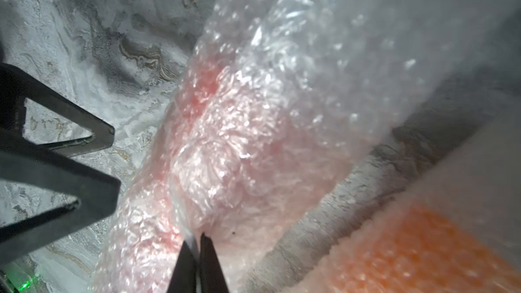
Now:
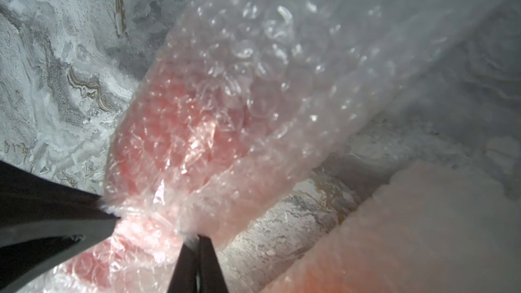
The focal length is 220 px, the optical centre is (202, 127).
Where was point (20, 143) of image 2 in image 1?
[53, 119]
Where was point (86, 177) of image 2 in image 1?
[143, 148]
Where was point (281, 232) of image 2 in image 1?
[361, 181]
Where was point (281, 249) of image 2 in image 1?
[362, 196]
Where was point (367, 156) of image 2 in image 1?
[442, 110]
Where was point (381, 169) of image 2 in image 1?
[454, 120]
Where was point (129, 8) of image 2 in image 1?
out of view
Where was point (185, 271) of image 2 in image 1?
on the gripper
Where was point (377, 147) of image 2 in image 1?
[451, 102]
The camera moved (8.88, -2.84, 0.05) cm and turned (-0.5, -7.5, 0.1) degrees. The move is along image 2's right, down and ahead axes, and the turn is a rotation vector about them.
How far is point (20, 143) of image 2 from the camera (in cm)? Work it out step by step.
Match in image 1: (53, 119)
Lens distortion: small
Corrected for the turn = (53, 119) rotated by (0.5, 7.5, -0.1) degrees = (92, 118)
Parallax in x = 92 - 20 = 72 px
Pixels from centre = 92 - 202 = -110 px
Depth = (focal length * move right - pixels from centre * move ahead) / parallax = (220 * 8.88 - (-110) * 0.05) / 72 = (1953.6 - (-5.5)) / 72 = 1959.1 / 72 = 27.2 cm
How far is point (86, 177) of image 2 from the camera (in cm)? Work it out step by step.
Match in image 1: (143, 148)
Lens distortion: small
Corrected for the turn = (143, 148) rotated by (0.5, 7.5, -0.1) degrees = (173, 146)
Parallax in x = 173 - 86 = 87 px
Pixels from centre = 173 - 202 = -29 px
Depth = (focal length * move right - pixels from centre * move ahead) / parallax = (220 * 8.88 - (-29) * 0.05) / 87 = (1953.6 - (-1.45)) / 87 = 1955.05 / 87 = 22.5 cm
